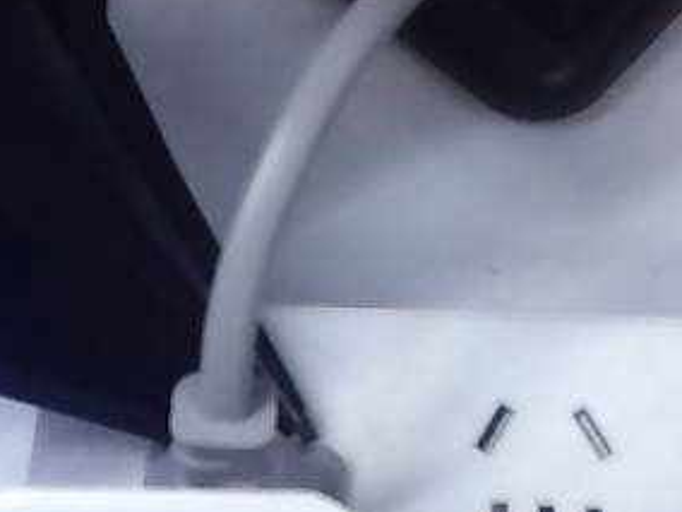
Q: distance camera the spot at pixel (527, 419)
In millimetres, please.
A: 173 mm
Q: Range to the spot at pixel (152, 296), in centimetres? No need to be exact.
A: 14 cm
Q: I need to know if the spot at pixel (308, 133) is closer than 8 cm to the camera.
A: no
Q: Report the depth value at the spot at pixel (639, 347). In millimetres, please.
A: 180 mm
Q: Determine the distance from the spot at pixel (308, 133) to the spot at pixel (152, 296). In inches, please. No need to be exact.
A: 1 in
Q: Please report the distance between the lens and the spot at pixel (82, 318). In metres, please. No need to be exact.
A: 0.14 m
